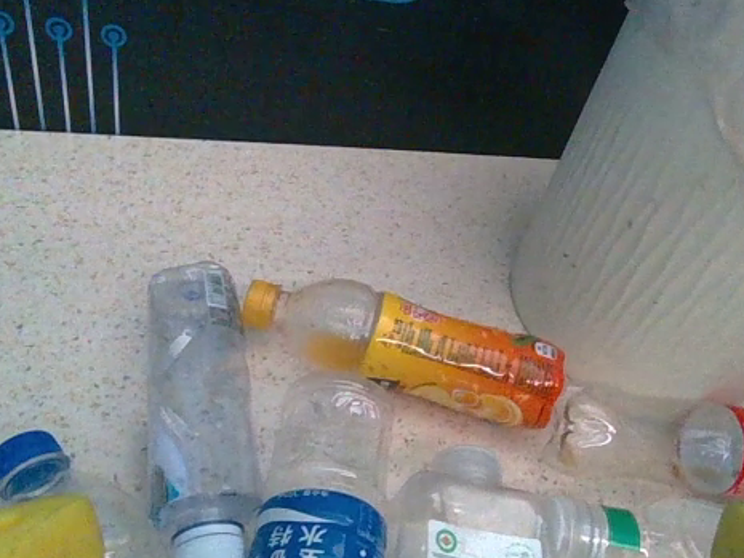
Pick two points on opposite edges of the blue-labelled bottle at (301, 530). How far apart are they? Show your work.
Physical span ~ 6.0 cm
Edge pixels: (255, 528), (384, 535)
Span in pixels = sqrt((384 - 255)**2 + (535 - 528)**2) = 129 px
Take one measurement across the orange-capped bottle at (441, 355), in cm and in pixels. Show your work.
Physical span ~ 20.3 cm
Edge pixels: (247, 294), (561, 394)
Span in pixels = sqrt((561 - 247)**2 + (394 - 294)**2) = 330 px
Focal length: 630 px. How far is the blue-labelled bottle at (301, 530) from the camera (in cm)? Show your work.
Distance from the camera = focal length * physical span / span in pixels = 630 * 6.0 / 129 = 29.3 cm
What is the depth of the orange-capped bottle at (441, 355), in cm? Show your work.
Distance from the camera = focal length * physical span / span in pixels = 630 * 20.3 / 330 = 38.8 cm
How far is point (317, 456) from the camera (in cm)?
30.4
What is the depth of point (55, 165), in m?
0.47
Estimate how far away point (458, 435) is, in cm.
41.0
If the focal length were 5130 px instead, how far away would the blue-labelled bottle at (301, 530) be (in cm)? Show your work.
Distance from the camera = focal length * physical span / span in pixels = 5130 * 6.0 / 129 = 238.6 cm
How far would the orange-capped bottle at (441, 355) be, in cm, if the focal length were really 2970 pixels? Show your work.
Distance from the camera = focal length * physical span / span in pixels = 2970 * 20.3 / 330 = 182.7 cm
